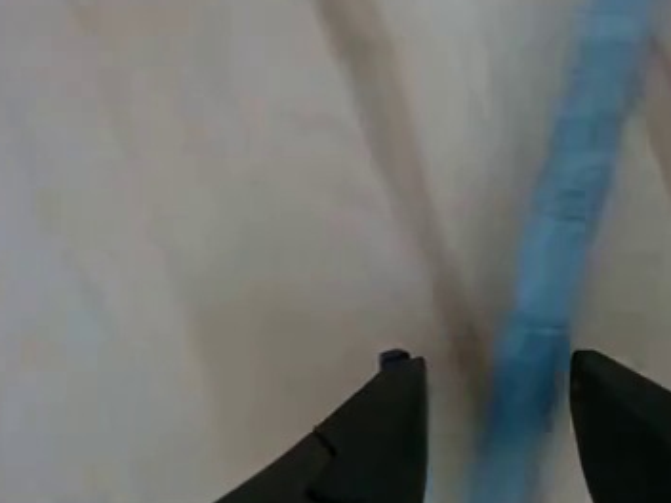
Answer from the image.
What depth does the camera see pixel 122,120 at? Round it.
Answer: Close to 13 cm.
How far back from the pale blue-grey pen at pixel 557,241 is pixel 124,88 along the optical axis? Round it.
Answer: I'd say 2 cm.
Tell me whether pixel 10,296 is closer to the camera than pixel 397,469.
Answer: no
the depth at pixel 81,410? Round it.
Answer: Looks like 13 cm.
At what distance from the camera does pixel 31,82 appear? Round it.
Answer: It's 14 cm away.
